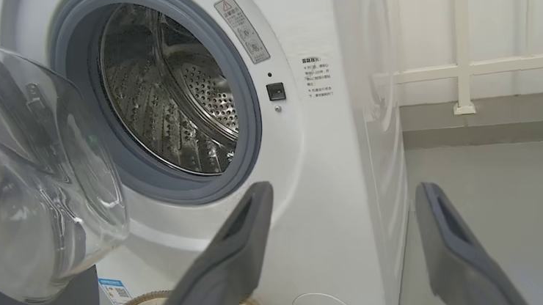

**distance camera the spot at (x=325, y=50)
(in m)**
0.379 m.

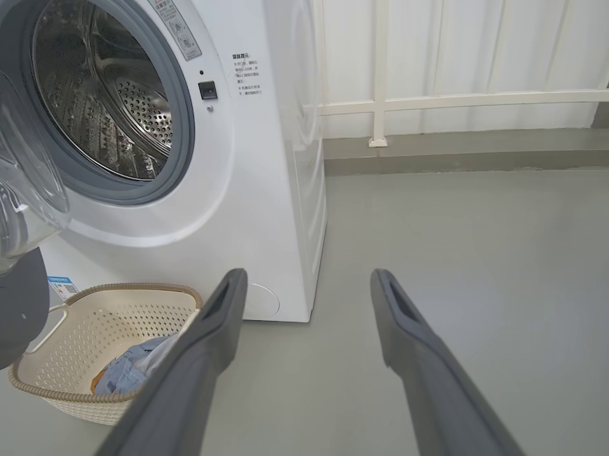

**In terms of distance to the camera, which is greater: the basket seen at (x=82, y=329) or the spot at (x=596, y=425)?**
The basket seen at (x=82, y=329).

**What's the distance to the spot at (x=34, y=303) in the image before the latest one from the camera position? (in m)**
0.356 m.

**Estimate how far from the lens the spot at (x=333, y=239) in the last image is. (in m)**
0.869 m.

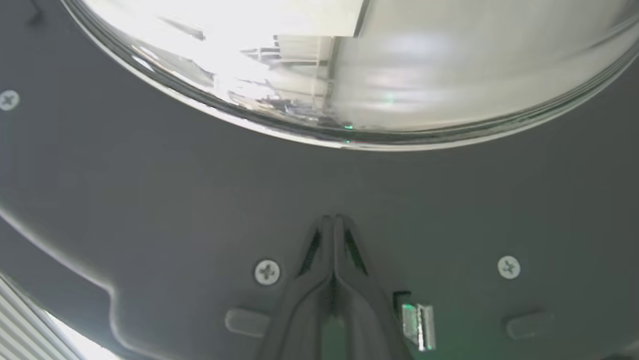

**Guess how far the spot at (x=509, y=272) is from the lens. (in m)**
0.112 m.

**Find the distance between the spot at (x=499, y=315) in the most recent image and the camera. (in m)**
0.107 m.

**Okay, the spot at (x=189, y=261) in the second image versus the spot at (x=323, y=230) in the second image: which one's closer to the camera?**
The spot at (x=189, y=261) in the second image.

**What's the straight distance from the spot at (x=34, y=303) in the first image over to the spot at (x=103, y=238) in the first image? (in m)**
0.074 m.

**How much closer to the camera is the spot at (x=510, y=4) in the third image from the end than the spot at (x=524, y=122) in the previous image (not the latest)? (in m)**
0.233 m.

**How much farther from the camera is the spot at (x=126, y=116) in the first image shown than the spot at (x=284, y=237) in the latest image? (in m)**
0.562 m.

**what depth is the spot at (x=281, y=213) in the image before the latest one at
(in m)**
0.469 m.

